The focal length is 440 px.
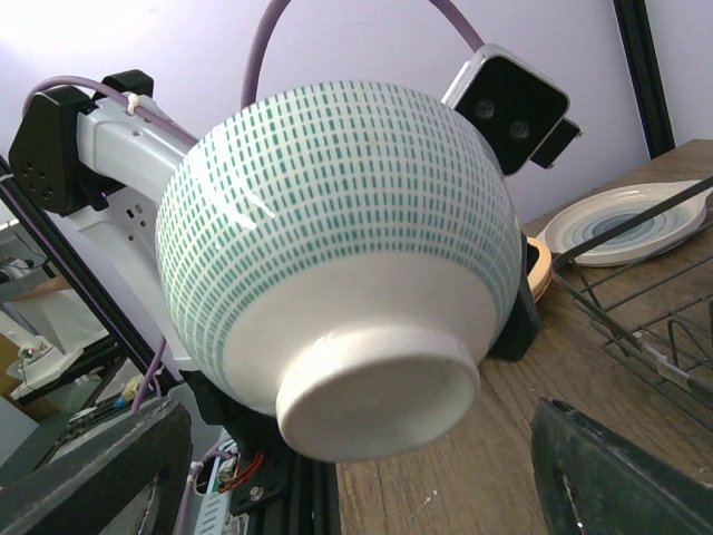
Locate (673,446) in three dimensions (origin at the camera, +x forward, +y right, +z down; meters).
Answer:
(0.313, 0.233, 0.130)

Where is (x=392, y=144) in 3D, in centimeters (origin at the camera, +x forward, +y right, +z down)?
(9.3, 0.8, -2.6)

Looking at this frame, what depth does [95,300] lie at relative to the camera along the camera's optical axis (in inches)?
29.94

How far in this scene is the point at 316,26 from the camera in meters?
0.676

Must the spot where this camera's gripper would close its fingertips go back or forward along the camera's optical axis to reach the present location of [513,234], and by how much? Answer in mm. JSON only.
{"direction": "forward", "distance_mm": 18}

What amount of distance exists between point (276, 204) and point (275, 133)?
17mm

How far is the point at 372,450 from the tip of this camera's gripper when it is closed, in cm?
2.2

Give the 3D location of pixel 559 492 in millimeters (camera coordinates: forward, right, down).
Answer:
(83, 39, 43)

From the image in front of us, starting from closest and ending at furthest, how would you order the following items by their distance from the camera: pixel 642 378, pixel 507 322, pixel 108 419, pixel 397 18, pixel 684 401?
pixel 507 322
pixel 684 401
pixel 642 378
pixel 397 18
pixel 108 419

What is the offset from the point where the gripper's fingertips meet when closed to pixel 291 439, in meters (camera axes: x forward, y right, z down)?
(0.003, -0.016, 0.004)

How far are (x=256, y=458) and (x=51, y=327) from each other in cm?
100.6

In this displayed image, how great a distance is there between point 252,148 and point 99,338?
134.8 centimetres

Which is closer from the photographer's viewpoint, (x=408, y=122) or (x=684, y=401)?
(x=408, y=122)

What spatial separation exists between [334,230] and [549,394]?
39.1cm

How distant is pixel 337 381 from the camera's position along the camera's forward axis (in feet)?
0.290

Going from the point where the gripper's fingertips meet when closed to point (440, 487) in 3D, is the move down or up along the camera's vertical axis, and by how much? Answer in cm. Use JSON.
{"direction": "down", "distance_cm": 15.6}

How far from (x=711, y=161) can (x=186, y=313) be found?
0.801 metres

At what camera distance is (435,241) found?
93 mm

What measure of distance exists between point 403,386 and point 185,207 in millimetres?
64

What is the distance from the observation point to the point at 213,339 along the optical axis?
102mm

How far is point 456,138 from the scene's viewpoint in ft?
0.340

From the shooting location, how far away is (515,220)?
0.118 metres

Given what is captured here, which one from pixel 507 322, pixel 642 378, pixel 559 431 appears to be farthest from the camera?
pixel 642 378

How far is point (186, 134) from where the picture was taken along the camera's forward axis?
340 mm

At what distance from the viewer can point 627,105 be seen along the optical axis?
2.523 ft

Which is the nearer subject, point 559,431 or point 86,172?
point 559,431
